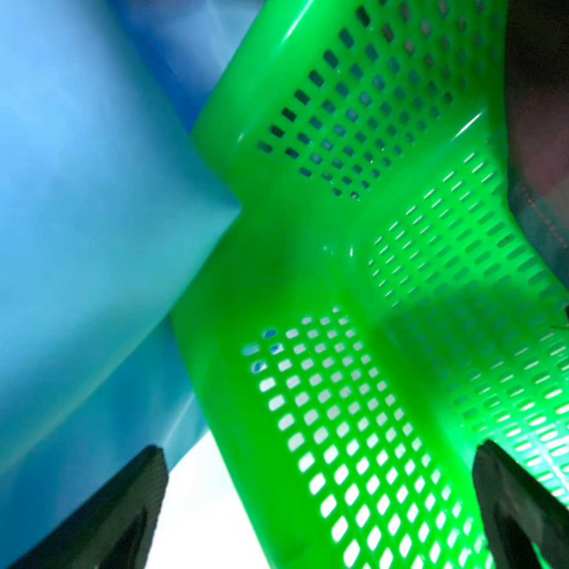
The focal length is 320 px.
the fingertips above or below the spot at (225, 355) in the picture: Below.
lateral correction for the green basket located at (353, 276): Right.
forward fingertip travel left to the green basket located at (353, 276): 11.8 centimeters.
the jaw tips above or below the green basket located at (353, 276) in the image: Below.
